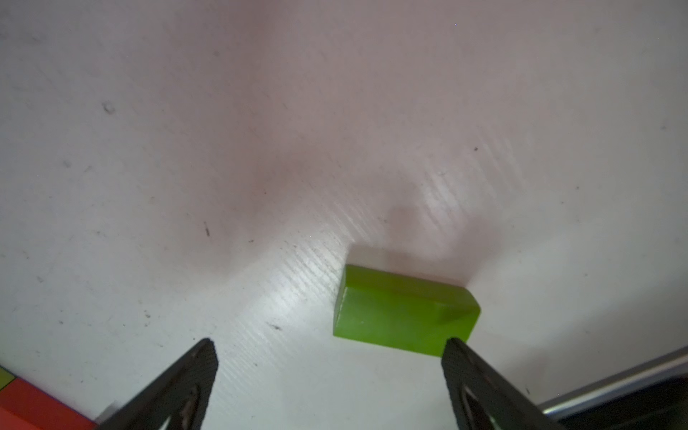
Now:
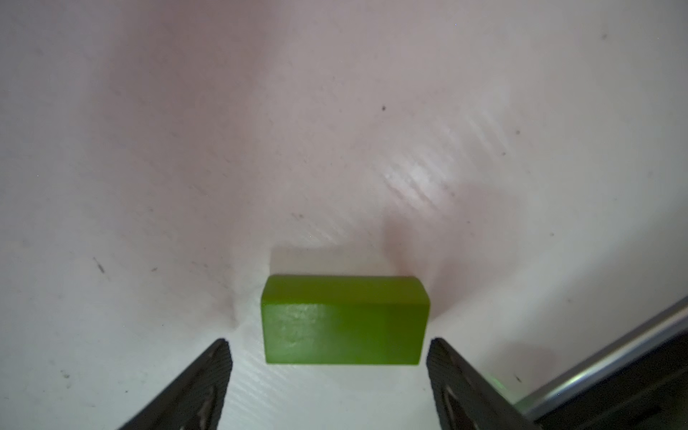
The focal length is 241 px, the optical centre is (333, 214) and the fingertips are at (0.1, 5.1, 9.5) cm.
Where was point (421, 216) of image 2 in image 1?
[482, 239]
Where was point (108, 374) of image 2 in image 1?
[184, 321]
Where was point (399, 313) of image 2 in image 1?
[451, 313]
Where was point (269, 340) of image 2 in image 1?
[340, 315]
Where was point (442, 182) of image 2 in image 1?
[506, 215]
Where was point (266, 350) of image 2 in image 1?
[335, 324]
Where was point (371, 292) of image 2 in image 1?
[431, 293]
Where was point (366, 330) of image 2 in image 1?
[421, 322]
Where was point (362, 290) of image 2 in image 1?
[423, 290]
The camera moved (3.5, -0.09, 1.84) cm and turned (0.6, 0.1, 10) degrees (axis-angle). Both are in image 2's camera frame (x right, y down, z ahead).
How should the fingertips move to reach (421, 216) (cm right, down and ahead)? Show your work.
Match in image 1: (482, 239)
Lens distortion: small
Without the rotation = (482, 239) rotated by (-0.6, -0.1, -10) degrees = (484, 215)
Shift in x = 484 - 421 = 63 px
Pixels from centre = 484 - 333 = 151 px
Depth = (focal length × move right - pixels from centre × move ahead) / shift = (241 × 3.5 - 151 × 1.84) / 63 = (843.5 - 277.84) / 63 = 565.66 / 63 = 9.0 cm
Right of the camera = (x - centre x) × depth / focal length = (421 - 333) × 9.0 / 241 = 3.3 cm
Down from the camera = (y - centre y) × depth / focal length = (216 - 214) × 9.0 / 241 = 0.1 cm
From the fingertips = (right, down, depth) - fingertips = (3.3, 0.1, 9.0) - (0.1, 5.1, 9.5) = (3.2, -5.0, -0.5) cm
Between the fingers? no
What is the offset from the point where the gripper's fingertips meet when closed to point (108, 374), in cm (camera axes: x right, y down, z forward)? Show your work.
Match in image 1: (184, 321)
Lens distortion: small
Without the rotation = (184, 321) rotated by (-0.6, -0.1, -10) degrees = (204, 349)
Shift in x = 204 - 108 = 96 px
Pixels from centre = 204 - 333 = -129 px
Depth = (focal length × move right - pixels from centre × move ahead) / shift = (241 × 3.5 - (-129) × 1.84) / 96 = (843.5 - (-237.36)) / 96 = 1080.86 / 96 = 11.3 cm
Right of the camera ≈ -10.6 cm
Down from the camera ≈ 7.1 cm
From the fingertips = (right, down, depth) - fingertips = (-10.6, 7.1, 11.3) - (0.1, 5.1, 9.5) = (-10.7, 2.0, 1.8) cm
Between the fingers? no
